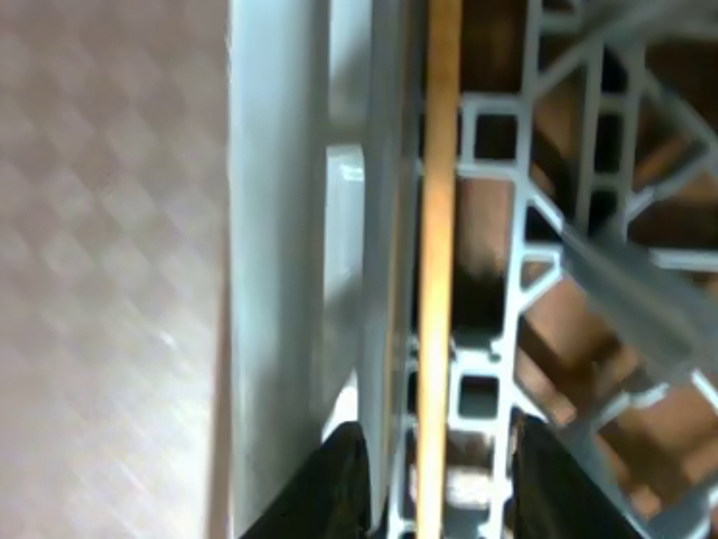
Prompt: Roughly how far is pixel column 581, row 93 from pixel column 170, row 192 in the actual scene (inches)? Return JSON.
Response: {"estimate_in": 4.3}

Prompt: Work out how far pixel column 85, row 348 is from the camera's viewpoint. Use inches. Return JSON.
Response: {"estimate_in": 7.4}

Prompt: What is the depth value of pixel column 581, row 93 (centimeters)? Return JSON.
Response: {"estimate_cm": 14.6}

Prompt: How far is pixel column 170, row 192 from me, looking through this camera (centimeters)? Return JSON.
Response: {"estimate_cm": 17.3}

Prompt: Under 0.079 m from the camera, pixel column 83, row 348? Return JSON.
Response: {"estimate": false}

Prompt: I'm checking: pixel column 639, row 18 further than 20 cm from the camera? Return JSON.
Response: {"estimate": false}

